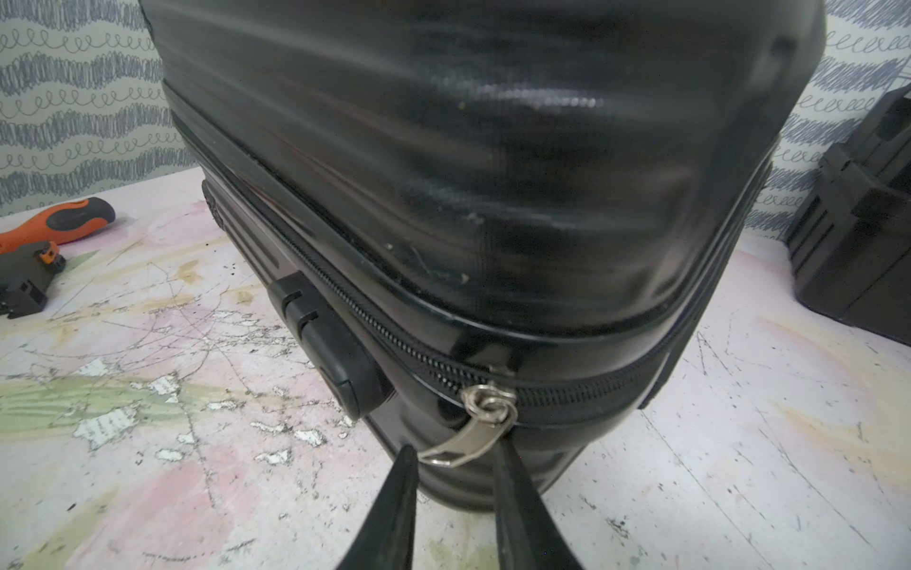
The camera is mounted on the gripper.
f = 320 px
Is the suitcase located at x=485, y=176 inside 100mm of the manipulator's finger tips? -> Yes.
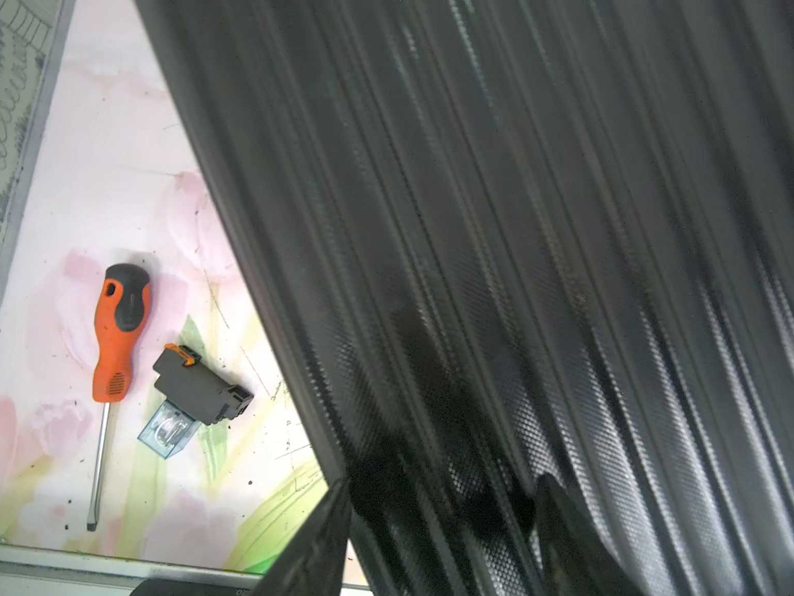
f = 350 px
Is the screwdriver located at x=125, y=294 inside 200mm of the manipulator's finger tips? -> No.
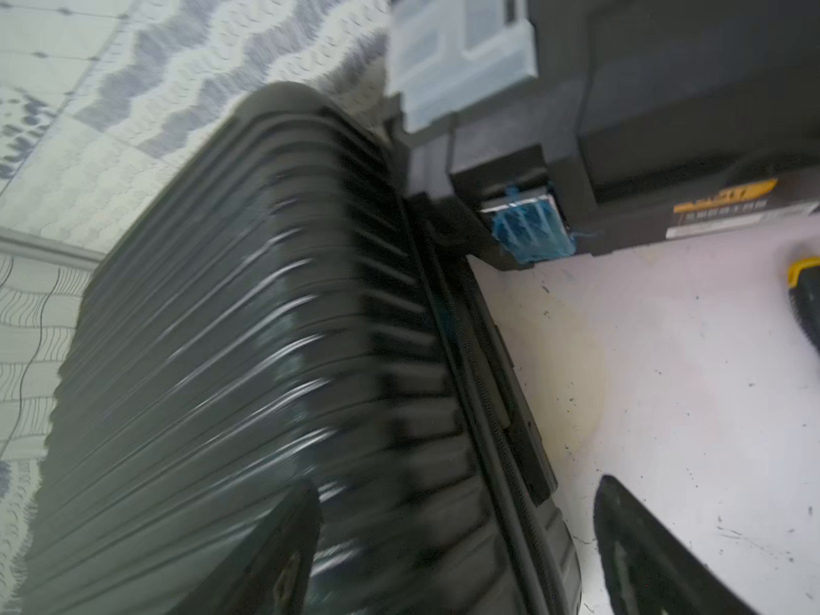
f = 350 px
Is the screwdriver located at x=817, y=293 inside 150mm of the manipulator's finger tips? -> No.
